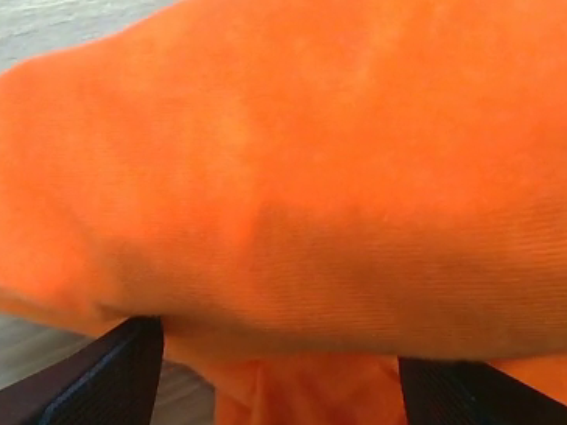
How far does the spot at (197, 172) lie from the point of view of this shot?
About 4.2 in from the camera.
Where along the depth axis is the spot at (458, 173), counting from the camera?
The spot at (458, 173) sits about 3.3 in away.
What distance is there between the spot at (197, 172) and the spot at (472, 369)?
It comes to 2.3 in.
How much farther from the camera is the spot at (10, 332) than the spot at (251, 86)?
The spot at (10, 332) is 3.4 in farther back.
What's the distance from my viewpoint to the spot at (212, 310)?
It's about 4.6 in away.
What's the depth of the spot at (307, 176) in this frame?
3.8 in.
From the camera, how far is the spot at (472, 369)?
4.0 in from the camera.
